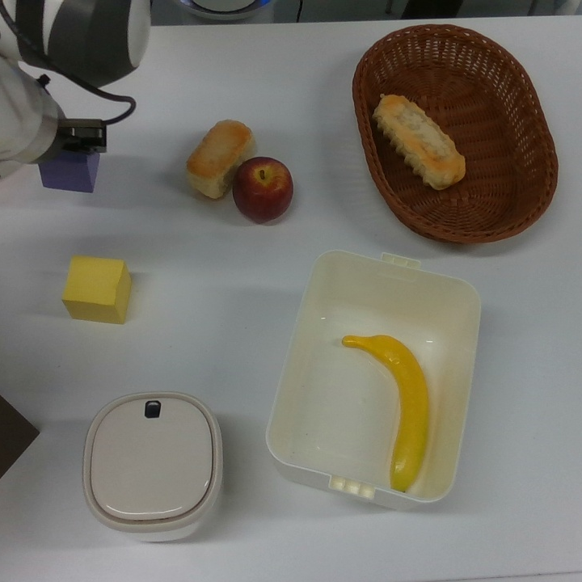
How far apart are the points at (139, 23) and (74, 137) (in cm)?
22.8
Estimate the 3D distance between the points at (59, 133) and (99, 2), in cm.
20.8
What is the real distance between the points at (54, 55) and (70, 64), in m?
0.013
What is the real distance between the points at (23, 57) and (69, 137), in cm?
17.7
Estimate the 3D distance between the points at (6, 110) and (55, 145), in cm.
15.8
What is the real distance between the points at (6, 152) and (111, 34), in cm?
15.6
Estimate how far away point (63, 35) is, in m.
0.548
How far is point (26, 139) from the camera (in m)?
0.632
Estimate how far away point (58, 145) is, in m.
0.729
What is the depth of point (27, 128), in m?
0.625
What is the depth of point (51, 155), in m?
0.736
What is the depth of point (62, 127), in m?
0.724
